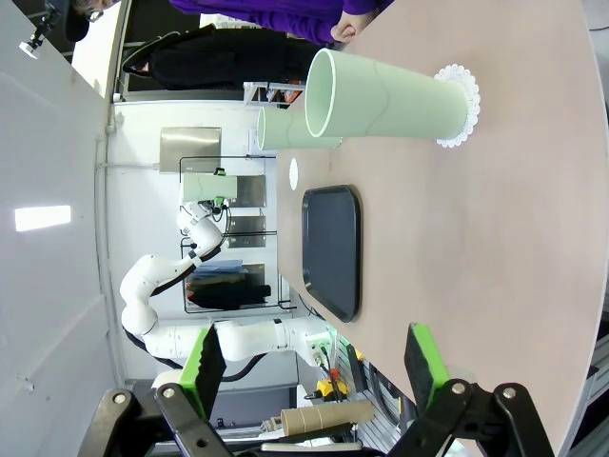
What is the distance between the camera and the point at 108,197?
13.0 feet from the camera.
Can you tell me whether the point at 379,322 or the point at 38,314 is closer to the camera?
The point at 379,322 is closer to the camera.
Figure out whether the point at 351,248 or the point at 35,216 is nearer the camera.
The point at 351,248, I think.
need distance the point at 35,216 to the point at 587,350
Looks like 10.4 feet.
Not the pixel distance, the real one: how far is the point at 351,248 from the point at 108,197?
Approximately 14.2 feet.
